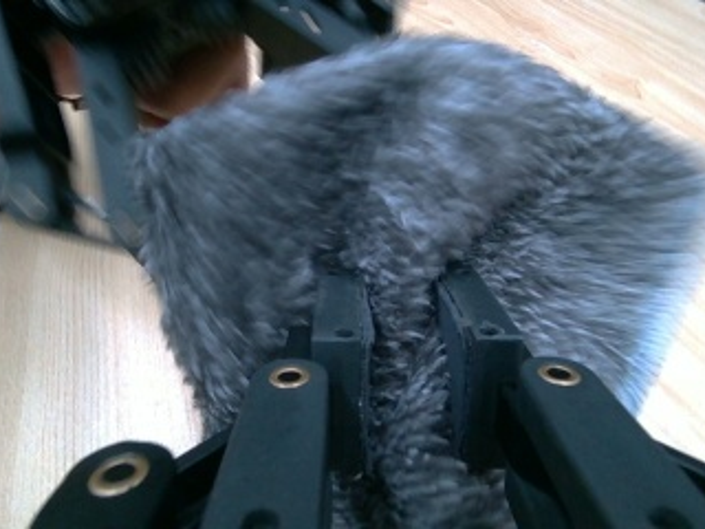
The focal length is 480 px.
Query: Would pixel column 144, row 281 be more than 40 cm from the camera in this shot?
1. No
2. Yes
Result: 1. No
Query: depth check: pixel column 120, row 225 vs pixel column 131, row 430, which is farther
1. pixel column 120, row 225
2. pixel column 131, row 430
Result: 2. pixel column 131, row 430
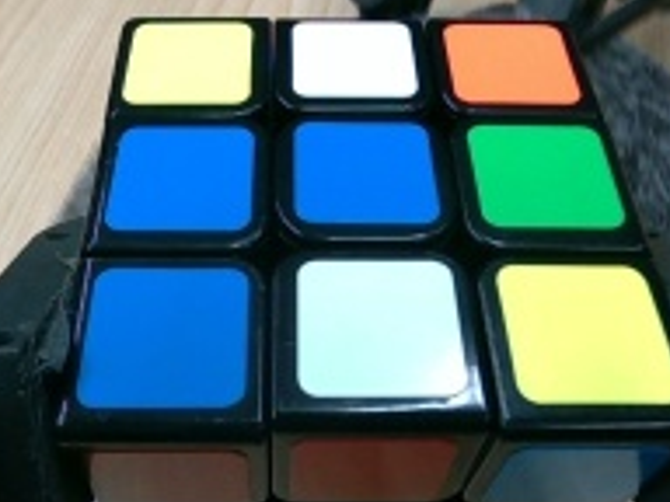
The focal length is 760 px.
Query: Would pixel column 448, row 416 be more than 20 cm from the camera in this shot?
1. No
2. Yes
Result: 1. No
Query: depth check: pixel column 396, row 95 vs pixel column 567, row 416, which is farther
1. pixel column 567, row 416
2. pixel column 396, row 95
Result: 2. pixel column 396, row 95
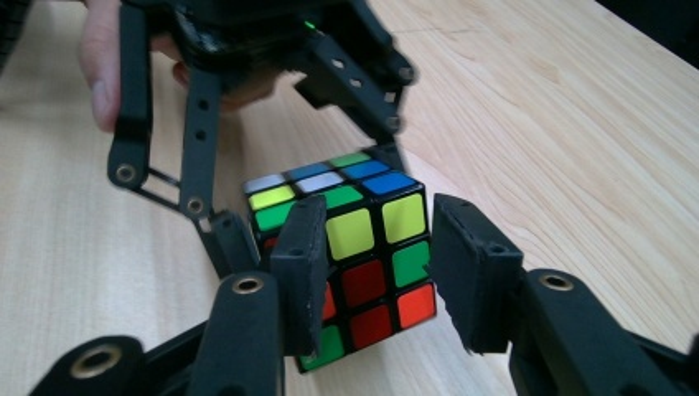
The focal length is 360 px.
Query: Would pixel column 597, row 174 be more than 10 cm from the camera in this shot?
1. Yes
2. No
Result: 1. Yes
Query: depth check: pixel column 383, row 312 vs pixel column 22, row 197, which is farther
1. pixel column 22, row 197
2. pixel column 383, row 312
Result: 1. pixel column 22, row 197
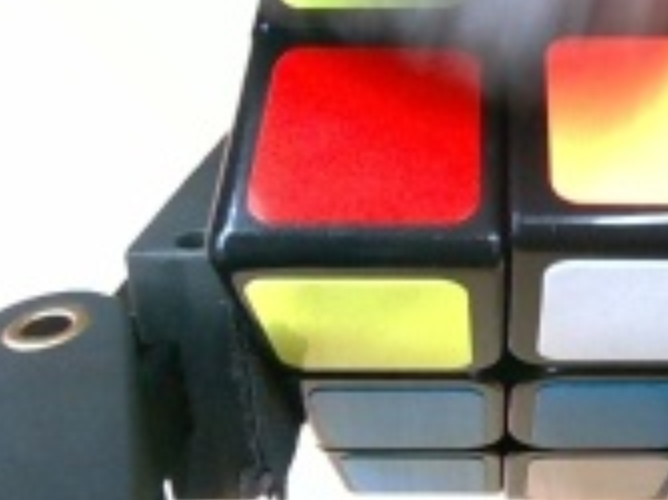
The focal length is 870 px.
Query: Would pixel column 270, row 174 be more than 3 cm from the camera in this shot?
1. Yes
2. No
Result: 1. Yes
Query: depth check: pixel column 122, row 222 vs pixel column 362, row 410, which is farther
1. pixel column 122, row 222
2. pixel column 362, row 410
Result: 1. pixel column 122, row 222
